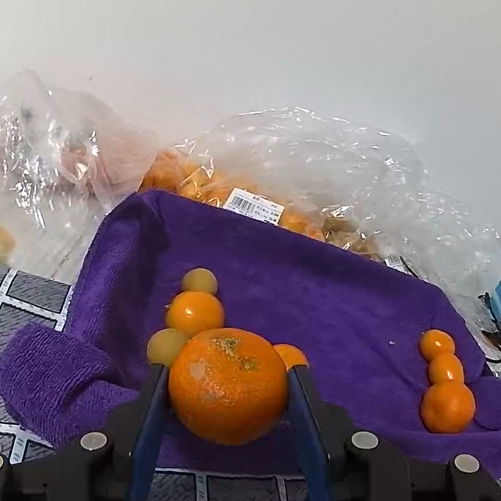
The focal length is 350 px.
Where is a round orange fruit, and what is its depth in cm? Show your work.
Pixel: (228, 381)
Opposite edges: (168, 386), (287, 386)
Span in the image = 287 - 168 = 119 px
True span ≈ 3.8 cm
Distance = focal length * true span / span in the image = 350 * 3.8 / 119 = 11.2 cm
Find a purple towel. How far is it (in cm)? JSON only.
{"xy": [356, 316], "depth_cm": 30.1}
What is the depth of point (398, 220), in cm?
39.8
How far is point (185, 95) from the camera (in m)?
0.393
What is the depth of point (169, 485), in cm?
14.0
